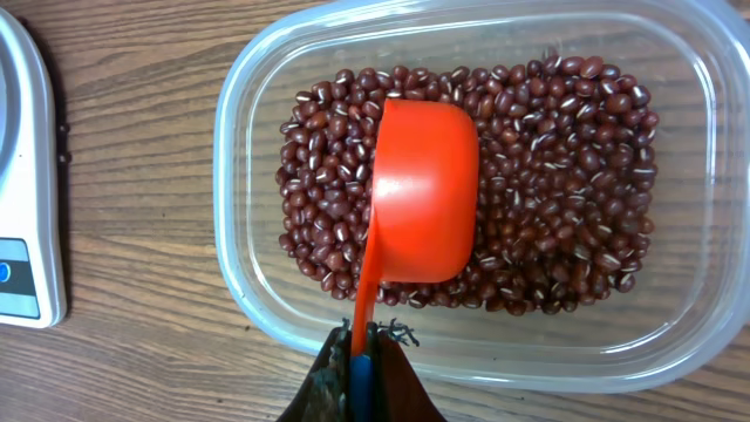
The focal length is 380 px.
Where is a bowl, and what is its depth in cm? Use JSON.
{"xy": [628, 344], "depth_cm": 16.4}
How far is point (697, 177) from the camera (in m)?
0.155
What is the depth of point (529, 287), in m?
0.138
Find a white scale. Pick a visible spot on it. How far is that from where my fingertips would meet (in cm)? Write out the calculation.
Where the fingertips would meet: pixel (371, 349), depth ≈ 9.5 cm
White scale: pixel (32, 291), depth ≈ 24.6 cm
Ahead = object depth − fingertip depth = 24.6 − 9.5 = 15.1 cm
Right of the fingertips ≈ -22.1 cm
Down from the fingertips ≈ 1.9 cm
Straight-line distance = √(ahead² + right² + down²) = √(15.1² + (-22.1)² + 1.9²) = 26.8 cm
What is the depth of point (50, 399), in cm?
27.1
